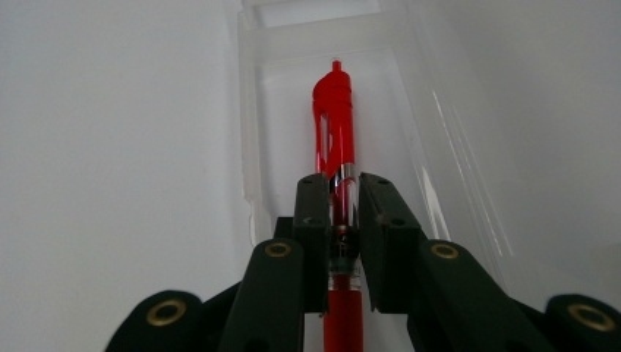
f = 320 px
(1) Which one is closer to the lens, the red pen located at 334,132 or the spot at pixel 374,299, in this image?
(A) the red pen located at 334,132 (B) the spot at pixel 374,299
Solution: B
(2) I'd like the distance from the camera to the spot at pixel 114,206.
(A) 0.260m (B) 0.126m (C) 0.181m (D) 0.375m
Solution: B
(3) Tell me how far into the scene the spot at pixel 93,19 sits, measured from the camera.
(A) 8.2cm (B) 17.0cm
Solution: B
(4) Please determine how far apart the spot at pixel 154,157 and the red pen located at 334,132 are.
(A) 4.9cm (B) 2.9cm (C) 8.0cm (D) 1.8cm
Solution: C
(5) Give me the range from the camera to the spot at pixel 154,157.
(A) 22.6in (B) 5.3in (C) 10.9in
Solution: B
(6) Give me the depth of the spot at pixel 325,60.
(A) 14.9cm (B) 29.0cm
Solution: A
